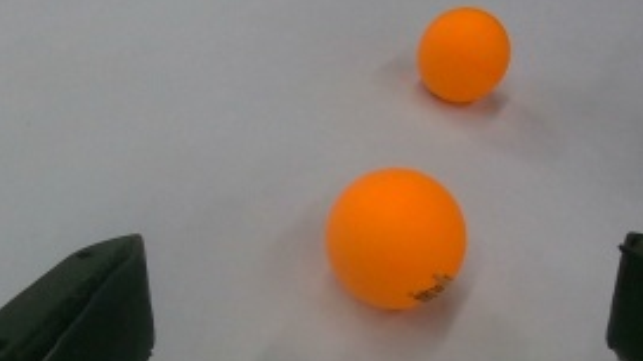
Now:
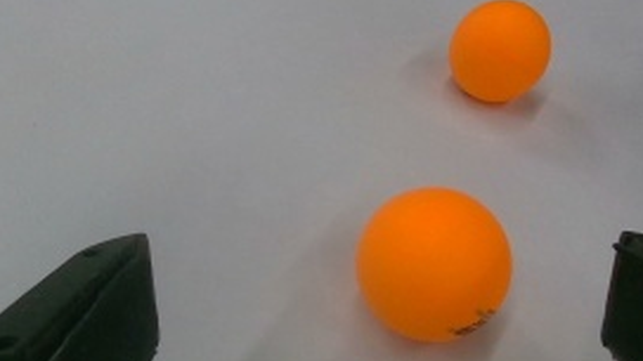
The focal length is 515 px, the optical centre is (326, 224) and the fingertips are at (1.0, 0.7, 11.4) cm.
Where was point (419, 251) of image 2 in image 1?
[380, 222]
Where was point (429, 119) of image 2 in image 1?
[399, 118]
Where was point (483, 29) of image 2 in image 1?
[447, 34]
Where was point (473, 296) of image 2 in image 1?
[431, 263]
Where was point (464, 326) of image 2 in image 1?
[422, 291]
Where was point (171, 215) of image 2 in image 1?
[159, 210]
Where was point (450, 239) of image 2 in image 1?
[410, 212]
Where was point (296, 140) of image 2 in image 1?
[274, 138]
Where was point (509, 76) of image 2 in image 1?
[472, 78]
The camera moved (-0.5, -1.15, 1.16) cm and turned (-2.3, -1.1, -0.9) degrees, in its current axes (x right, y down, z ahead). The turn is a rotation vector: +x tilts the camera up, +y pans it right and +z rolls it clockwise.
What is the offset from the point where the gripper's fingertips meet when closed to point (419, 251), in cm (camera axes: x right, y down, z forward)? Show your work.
In image 1: (380, 222)
Lens distortion: small
With the camera's turn undone = (380, 222) rotated by (2.3, 1.1, 0.9) degrees = (390, 202)
Parallax in y = 202 - 251 = -49 px
Pixels from centre = 202 - 224 = -22 px
Depth = (focal length * move down - pixels from centre * move ahead) / parallax = (515 * (-1.15) - (-22) * 1.16) / (-49) = (-592.25 - (-25.52)) / (-49) = -566.73 / (-49) = 11.6 cm
Right of the camera = (x - centre x) * depth / focal length = (419 - 326) * 11.6 / 515 = 2.1 cm
Down from the camera = (y - centre y) * depth / focal length = (251 - 224) * 11.6 / 515 = 0.6 cm
Offset = (right, down, depth) - fingertips = (2.1, 0.6, 11.6) - (1.0, 0.7, 11.4) = (1.1, -0.1, 0.2) cm
If I closed now, would that point be between the fingertips? yes
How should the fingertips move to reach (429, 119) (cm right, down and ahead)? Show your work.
In image 1: (399, 118)
Lens distortion: small
With the camera's turn undone = (399, 118) rotated by (2.3, 1.1, 0.9) degrees = (412, 97)
Parallax in y = 97 - 119 = -22 px
Pixels from centre = 97 - 224 = -127 px
Depth = (focal length * move down - pixels from centre * move ahead) / parallax = (515 * (-1.15) - (-127) * 1.16) / (-22) = (-592.25 - (-147.32)) / (-22) = -444.93 / (-22) = 20.2 cm
Right of the camera = (x - centre x) * depth / focal length = (429 - 326) * 20.2 / 515 = 4.0 cm
Down from the camera = (y - centre y) * depth / focal length = (119 - 224) * 20.2 / 515 = -4.1 cm
Offset = (right, down, depth) - fingertips = (4.0, -4.1, 20.2) - (1.0, 0.7, 11.4) = (3.0, -4.8, 8.8) cm
If I closed now, would that point be between the fingertips? no
